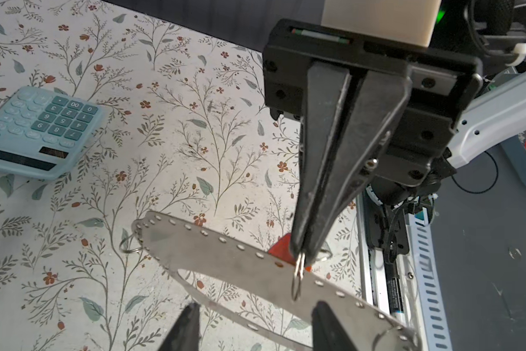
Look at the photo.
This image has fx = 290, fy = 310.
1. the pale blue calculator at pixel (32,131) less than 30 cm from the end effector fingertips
No.
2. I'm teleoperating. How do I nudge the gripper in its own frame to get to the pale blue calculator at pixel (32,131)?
29.4 cm to the left, 6.5 cm down, 30.5 cm forward.
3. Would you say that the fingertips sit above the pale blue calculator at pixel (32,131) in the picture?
No.
